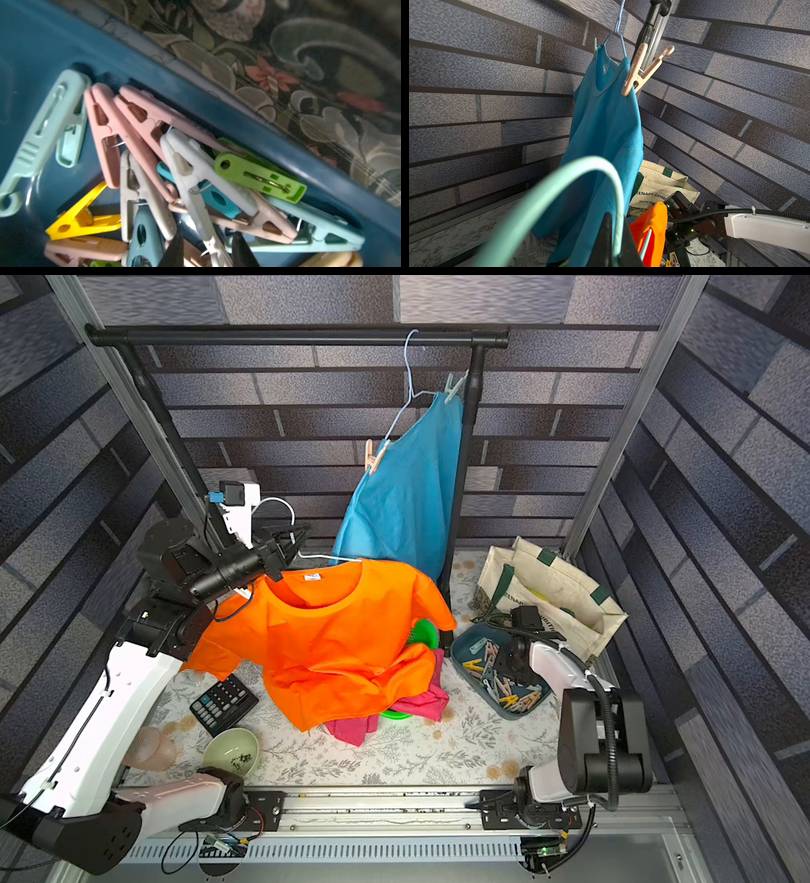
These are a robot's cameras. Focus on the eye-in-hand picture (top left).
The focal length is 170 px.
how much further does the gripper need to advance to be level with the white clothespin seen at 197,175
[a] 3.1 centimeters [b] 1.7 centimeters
b
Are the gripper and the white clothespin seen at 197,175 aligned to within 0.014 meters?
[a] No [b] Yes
a
